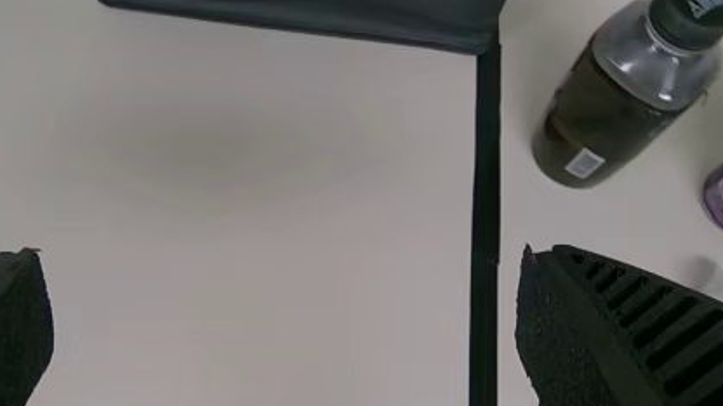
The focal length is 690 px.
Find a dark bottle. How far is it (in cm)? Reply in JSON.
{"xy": [650, 59], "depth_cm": 36.7}
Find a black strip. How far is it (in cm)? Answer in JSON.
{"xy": [489, 80], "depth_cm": 51.3}
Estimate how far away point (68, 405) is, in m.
0.404
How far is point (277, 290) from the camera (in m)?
0.440
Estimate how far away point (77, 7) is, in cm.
51.2
